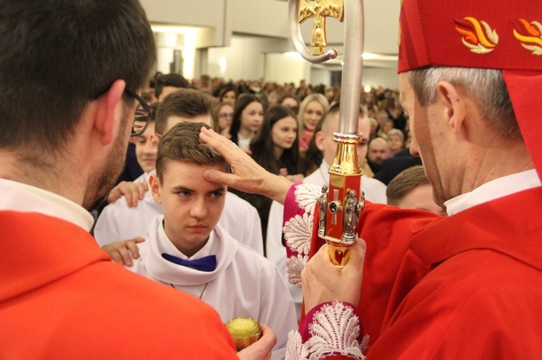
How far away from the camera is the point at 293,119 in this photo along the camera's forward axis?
5309 millimetres

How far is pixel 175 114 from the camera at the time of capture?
136 inches

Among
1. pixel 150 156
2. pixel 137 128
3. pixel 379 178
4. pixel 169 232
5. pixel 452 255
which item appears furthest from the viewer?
pixel 379 178

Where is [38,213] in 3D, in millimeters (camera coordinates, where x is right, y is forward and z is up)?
(-420, 1045, -60)

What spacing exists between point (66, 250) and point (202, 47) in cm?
1603

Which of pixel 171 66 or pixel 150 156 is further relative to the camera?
pixel 171 66

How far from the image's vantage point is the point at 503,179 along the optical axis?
4.28 feet

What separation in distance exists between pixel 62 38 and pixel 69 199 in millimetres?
305

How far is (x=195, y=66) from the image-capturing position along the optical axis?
17406mm

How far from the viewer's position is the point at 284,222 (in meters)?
2.15

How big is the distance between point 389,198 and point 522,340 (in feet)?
6.90

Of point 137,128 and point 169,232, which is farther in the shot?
point 169,232

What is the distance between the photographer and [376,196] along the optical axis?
13.9ft

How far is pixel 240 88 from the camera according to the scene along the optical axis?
40.1 ft

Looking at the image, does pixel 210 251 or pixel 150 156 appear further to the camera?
pixel 150 156

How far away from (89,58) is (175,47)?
694 inches

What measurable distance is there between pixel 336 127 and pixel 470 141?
9.23 feet

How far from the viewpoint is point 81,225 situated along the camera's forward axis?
111 cm

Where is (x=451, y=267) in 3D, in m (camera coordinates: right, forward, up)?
(0.39, 1.26, -0.19)

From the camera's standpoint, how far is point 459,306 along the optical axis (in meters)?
1.17

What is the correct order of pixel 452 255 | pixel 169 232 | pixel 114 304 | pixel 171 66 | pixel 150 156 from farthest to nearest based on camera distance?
pixel 171 66 > pixel 150 156 > pixel 169 232 > pixel 452 255 > pixel 114 304

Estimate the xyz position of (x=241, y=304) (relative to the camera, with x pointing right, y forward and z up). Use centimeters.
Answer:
(-13, 245, -53)

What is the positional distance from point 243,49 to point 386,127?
13216 mm
